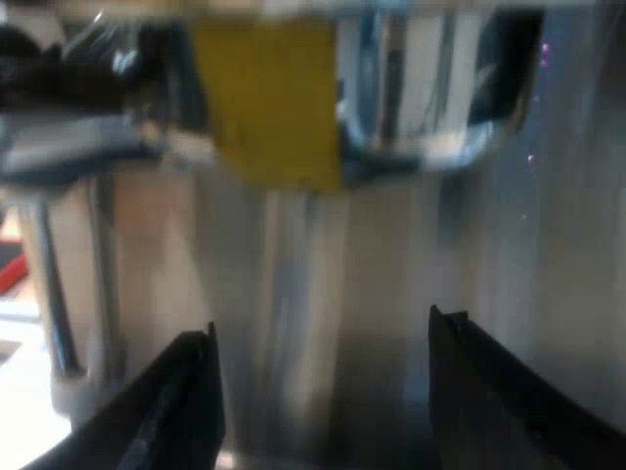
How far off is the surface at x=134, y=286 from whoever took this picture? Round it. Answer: roughly 19 centimeters
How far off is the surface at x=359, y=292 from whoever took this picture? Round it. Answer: roughly 17 centimeters
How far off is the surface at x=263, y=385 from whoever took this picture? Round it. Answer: roughly 19 centimeters
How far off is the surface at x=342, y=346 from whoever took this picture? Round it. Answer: roughly 18 centimeters
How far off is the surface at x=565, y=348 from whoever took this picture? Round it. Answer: roughly 17 centimeters
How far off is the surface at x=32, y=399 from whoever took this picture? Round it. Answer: roughly 24 centimeters
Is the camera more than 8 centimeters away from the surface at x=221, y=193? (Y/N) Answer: Y
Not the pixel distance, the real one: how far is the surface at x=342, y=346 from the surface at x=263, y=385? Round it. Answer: roughly 3 centimeters
